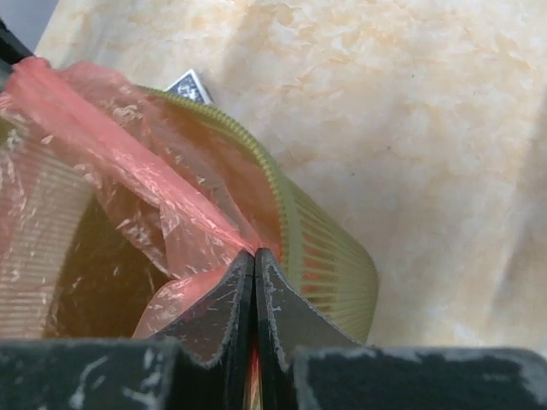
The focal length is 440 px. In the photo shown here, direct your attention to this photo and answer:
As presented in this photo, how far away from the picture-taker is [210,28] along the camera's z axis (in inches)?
23.76

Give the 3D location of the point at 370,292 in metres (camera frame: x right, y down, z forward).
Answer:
(0.088, 0.080, 0.399)

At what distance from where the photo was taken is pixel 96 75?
0.237 meters

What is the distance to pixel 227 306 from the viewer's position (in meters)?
0.092

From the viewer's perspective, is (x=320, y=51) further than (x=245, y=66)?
No

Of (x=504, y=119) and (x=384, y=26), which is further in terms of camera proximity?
(x=384, y=26)

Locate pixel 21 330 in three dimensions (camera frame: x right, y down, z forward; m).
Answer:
(-0.181, 0.090, 0.309)

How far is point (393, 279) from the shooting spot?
44.1 cm

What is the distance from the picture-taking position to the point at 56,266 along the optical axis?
1.056 ft

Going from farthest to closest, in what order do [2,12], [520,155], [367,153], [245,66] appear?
[2,12]
[245,66]
[367,153]
[520,155]

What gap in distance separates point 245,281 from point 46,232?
25.8cm

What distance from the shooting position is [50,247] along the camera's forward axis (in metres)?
0.317

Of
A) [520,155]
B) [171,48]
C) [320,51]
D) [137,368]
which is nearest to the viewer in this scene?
[137,368]

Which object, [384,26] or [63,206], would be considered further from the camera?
[384,26]

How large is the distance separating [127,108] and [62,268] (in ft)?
0.550

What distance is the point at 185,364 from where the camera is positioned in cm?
3.7

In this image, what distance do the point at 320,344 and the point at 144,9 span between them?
2.319 ft

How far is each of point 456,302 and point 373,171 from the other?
155 mm

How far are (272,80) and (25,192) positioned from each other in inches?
13.22

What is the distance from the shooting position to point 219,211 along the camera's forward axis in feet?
0.574

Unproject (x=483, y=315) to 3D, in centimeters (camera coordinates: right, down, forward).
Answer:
(19.2, 10.2, 40.3)

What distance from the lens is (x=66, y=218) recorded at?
0.320m

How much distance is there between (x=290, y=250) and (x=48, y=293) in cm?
23.2
